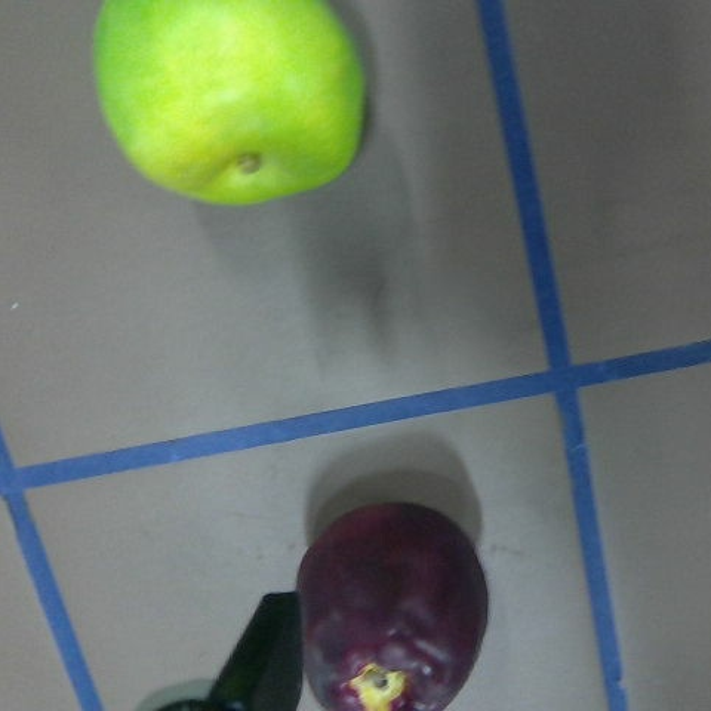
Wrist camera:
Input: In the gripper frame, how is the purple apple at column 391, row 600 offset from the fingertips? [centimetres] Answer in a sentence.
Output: Move the gripper 3.4 centimeters to the left, 3.4 centimeters down and 7.3 centimeters forward.
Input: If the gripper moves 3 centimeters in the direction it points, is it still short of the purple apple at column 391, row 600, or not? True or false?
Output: True.
